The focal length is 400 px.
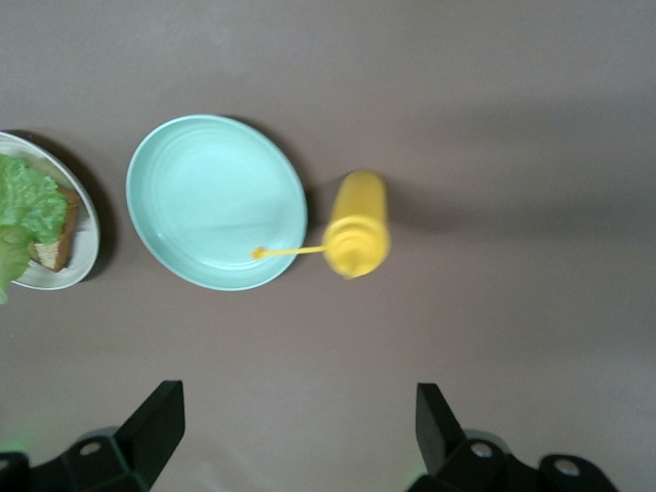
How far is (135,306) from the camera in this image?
0.530 meters

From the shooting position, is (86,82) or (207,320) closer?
(86,82)

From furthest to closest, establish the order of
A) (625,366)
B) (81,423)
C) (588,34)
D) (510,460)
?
(81,423) > (625,366) > (588,34) > (510,460)

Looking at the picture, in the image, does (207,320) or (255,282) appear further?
(207,320)

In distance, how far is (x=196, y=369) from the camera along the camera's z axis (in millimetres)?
565

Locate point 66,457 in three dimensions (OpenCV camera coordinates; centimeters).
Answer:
(-6.8, 5.4, 10.2)

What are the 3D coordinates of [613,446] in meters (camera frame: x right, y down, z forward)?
(0.381, 0.268, 0.529)

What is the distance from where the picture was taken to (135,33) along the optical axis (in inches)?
15.06

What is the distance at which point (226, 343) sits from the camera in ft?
1.763

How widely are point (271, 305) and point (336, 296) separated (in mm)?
85

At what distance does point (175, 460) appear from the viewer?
0.661 metres

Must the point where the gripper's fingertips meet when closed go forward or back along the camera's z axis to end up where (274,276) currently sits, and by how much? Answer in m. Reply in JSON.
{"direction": "forward", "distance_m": 0.285}

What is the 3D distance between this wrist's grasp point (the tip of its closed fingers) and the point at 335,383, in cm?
40.1

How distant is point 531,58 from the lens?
0.350m

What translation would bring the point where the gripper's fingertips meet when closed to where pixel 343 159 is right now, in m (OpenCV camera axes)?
(0.024, -0.151, 0.245)

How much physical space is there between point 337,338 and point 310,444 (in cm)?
21.0

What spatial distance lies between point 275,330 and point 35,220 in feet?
0.991

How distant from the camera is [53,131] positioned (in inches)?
17.18

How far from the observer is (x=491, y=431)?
1.790 ft

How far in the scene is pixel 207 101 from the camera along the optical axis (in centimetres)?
40.2

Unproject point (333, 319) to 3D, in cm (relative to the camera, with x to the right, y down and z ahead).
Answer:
(0.4, 9.0, 49.9)

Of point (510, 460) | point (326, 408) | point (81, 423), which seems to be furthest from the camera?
point (81, 423)

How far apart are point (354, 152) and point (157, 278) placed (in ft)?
0.978

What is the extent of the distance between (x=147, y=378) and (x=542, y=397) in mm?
553

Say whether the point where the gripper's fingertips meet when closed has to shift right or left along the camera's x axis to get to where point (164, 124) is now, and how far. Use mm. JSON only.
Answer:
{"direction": "left", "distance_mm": 152}

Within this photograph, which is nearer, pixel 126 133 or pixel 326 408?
pixel 126 133

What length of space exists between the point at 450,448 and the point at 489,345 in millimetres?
412
